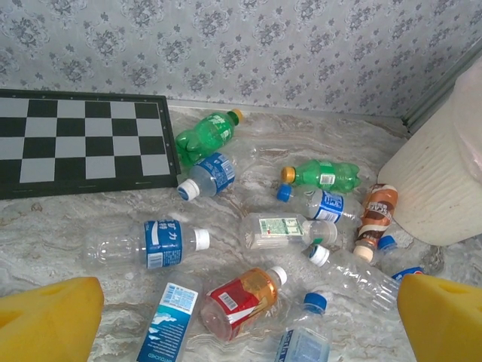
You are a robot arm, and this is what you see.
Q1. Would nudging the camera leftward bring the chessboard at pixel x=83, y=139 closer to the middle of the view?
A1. Yes

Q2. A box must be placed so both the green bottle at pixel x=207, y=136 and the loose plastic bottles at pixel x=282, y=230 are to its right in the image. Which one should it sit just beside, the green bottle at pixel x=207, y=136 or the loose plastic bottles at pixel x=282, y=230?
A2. The green bottle

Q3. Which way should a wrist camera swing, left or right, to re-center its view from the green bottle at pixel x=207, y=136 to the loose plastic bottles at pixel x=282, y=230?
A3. Right

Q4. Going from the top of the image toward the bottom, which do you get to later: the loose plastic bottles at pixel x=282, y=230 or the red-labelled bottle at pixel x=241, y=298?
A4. The red-labelled bottle

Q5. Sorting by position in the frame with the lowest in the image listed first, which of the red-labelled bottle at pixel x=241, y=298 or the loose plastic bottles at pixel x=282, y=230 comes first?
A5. The red-labelled bottle

